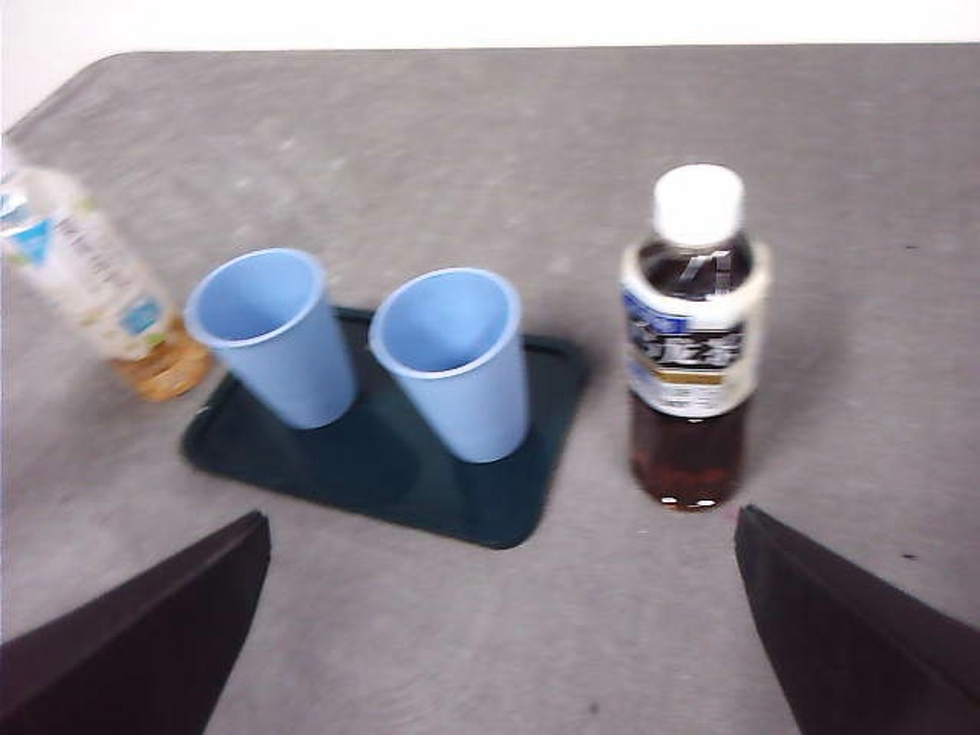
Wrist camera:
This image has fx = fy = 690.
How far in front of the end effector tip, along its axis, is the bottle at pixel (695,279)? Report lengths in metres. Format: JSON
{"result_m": 0.160}
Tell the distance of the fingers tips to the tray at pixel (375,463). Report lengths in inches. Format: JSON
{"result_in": 13.4}
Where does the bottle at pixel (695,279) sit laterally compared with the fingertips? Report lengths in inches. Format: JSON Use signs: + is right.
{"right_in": 3.0}
